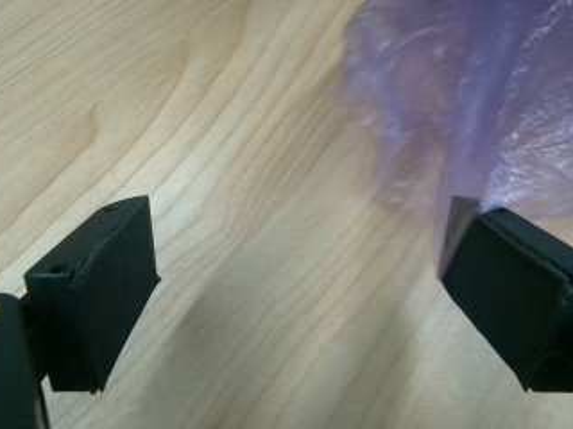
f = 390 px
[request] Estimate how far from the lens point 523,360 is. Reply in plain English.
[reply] That's 7.2 centimetres.
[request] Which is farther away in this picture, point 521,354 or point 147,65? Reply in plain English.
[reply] Point 147,65 is the farther one.
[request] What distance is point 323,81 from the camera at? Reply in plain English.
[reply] Maybe 16.0 centimetres.
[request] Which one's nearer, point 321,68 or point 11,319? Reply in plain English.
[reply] The closer one is point 11,319.
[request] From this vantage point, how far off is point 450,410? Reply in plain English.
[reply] 10.6 centimetres from the camera.
